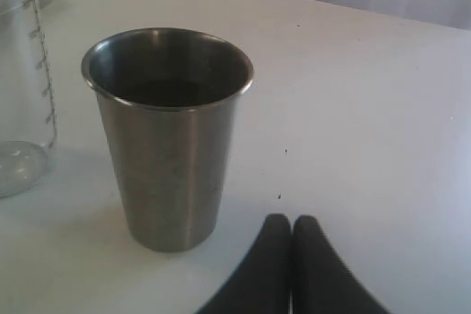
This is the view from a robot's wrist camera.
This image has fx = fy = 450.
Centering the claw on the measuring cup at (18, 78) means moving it sixteen centimetres left and one centimetre up.
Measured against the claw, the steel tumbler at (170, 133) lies left.
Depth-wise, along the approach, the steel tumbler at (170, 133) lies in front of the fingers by eleven centimetres.
